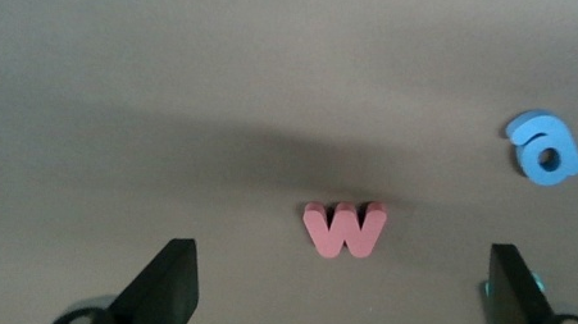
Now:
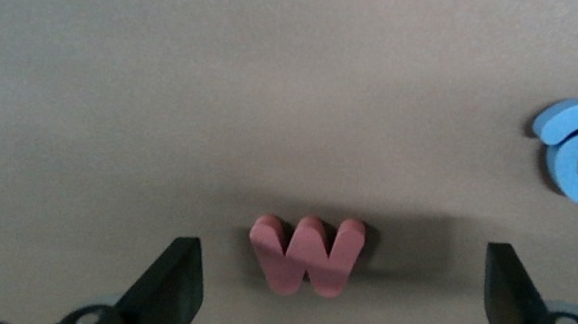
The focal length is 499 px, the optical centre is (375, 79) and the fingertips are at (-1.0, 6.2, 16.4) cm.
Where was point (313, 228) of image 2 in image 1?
[348, 211]
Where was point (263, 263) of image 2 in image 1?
[313, 236]
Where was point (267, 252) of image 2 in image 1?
[316, 229]
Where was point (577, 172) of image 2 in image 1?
[538, 163]
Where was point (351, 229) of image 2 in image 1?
[376, 210]
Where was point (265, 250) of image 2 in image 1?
[315, 228]
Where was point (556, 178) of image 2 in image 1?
[523, 168]
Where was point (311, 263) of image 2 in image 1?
[348, 235]
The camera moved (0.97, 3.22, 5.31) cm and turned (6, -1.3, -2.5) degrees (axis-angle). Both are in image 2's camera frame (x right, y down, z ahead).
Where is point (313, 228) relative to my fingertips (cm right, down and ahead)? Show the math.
In image 1: (348, 211)
Lens distortion: small
Without the rotation = (348, 211) rotated by (-6, 1.3, 2.5) degrees = (352, 267)
Parallax in x = 352 - 313 = 39 px
Pixels from centre = 352 - 375 = -23 px
Depth = (focal length × move right - pixels from centre × move ahead) / parallax = (499 × 0.97 - (-23) × 5.31) / 39 = (484.03 - (-122.13)) / 39 = 606.16 / 39 = 15.5 cm
Right of the camera = (x - centre x) × depth / focal length = (313 - 375) × 15.5 / 499 = -1.9 cm
Down from the camera = (y - centre y) × depth / focal length = (228 - 79) × 15.5 / 499 = 4.6 cm
From the fingertips = (right, down, depth) - fingertips = (-1.9, 4.6, 15.5) - (-1.0, 6.2, 16.4) = (-0.9, -1.6, -0.9) cm
Between the fingers? maybe
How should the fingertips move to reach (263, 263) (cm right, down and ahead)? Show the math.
In image 1: (313, 236)
Lens distortion: small
Without the rotation = (313, 236) rotated by (-6, 1.3, 2.5) degrees = (314, 292)
Parallax in x = 314 - 263 = 51 px
Pixels from centre = 314 - 375 = -61 px
Depth = (focal length × move right - pixels from centre × move ahead) / parallax = (499 × 0.97 - (-61) × 5.31) / 51 = (484.03 - (-323.91)) / 51 = 807.94 / 51 = 15.8 cm
Right of the camera = (x - centre x) × depth / focal length = (263 - 375) × 15.8 / 499 = -3.5 cm
Down from the camera = (y - centre y) × depth / focal length = (263 - 79) × 15.8 / 499 = 5.8 cm
From the fingertips = (right, down, depth) - fingertips = (-3.5, 5.8, 15.8) - (-1.0, 6.2, 16.4) = (-2.5, -0.4, -0.6) cm
Between the fingers? maybe
